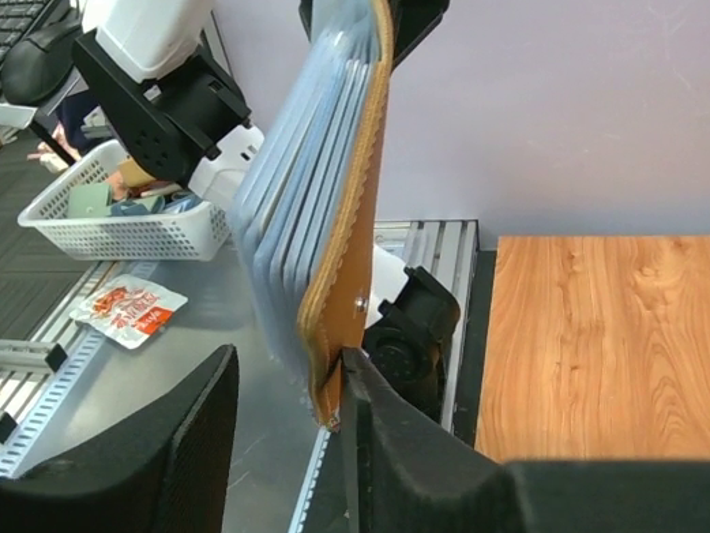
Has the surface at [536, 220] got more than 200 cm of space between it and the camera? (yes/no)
no
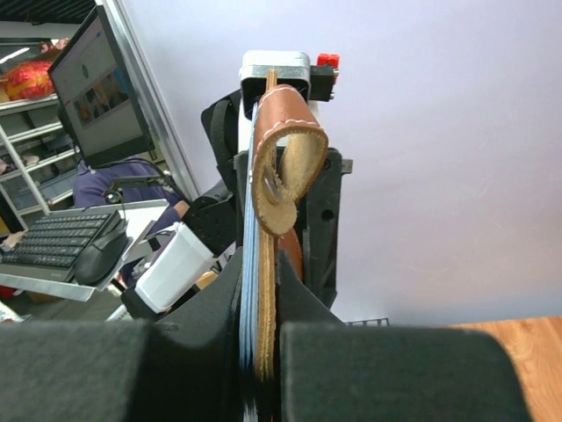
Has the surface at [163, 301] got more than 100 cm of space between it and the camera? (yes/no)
no
